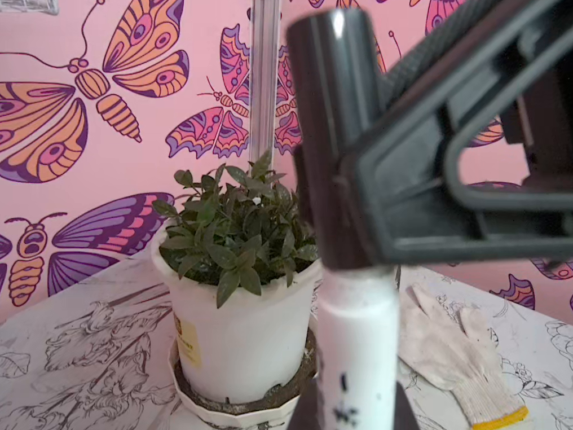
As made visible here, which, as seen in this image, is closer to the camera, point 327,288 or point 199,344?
point 327,288

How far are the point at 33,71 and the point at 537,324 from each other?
0.69 m

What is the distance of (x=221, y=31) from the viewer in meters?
0.63

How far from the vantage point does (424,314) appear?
49.9 centimetres

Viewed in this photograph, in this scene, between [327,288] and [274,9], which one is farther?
[274,9]

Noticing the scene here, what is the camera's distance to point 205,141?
0.67 m

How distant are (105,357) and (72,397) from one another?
0.05 metres

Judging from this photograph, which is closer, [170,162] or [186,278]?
[186,278]

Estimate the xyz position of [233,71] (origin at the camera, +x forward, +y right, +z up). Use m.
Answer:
(0.674, -0.087, 0.235)

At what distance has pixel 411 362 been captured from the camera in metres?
0.44

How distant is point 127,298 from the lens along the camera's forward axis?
1.748 feet

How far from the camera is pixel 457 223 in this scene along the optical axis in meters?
0.05

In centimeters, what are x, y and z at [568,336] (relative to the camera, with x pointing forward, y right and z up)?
(47.5, 38.5, -15.6)

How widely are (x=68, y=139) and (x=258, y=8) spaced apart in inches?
14.00

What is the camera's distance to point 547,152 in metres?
0.08

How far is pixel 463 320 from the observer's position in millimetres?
494

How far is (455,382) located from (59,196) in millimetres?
510
